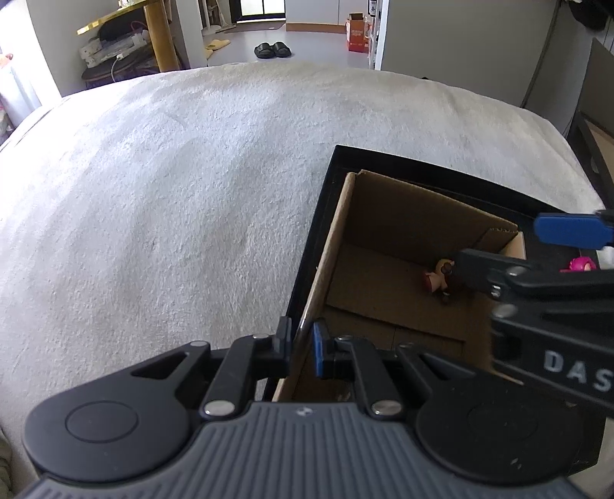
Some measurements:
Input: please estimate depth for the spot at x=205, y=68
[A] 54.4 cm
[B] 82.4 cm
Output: A
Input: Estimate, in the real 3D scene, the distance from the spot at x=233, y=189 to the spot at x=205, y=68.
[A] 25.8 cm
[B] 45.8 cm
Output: B
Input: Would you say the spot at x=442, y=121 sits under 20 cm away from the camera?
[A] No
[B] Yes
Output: A
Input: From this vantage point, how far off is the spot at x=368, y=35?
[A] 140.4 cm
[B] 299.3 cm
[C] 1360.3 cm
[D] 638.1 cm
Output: A
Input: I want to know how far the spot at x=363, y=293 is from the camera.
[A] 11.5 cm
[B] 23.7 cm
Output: B
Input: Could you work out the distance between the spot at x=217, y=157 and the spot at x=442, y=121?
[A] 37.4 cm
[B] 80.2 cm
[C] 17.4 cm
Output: A
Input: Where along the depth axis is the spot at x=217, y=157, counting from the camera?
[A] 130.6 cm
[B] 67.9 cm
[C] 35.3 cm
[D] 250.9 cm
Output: C
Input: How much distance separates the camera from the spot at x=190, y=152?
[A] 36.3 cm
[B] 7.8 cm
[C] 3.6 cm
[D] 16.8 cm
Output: A
